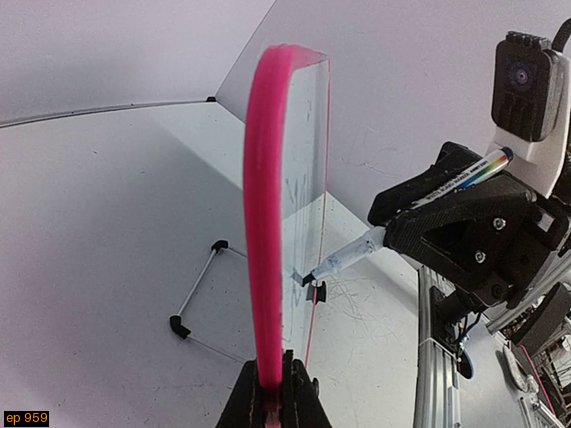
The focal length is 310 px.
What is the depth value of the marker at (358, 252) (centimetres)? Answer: 13.6
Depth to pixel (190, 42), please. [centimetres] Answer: 58.2
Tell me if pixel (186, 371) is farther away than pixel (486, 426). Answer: nope
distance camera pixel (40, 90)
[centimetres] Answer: 35.6
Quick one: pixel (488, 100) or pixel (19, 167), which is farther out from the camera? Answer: pixel (488, 100)
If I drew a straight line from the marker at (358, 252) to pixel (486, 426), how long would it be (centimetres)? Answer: 60.8
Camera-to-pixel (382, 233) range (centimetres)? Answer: 13.4
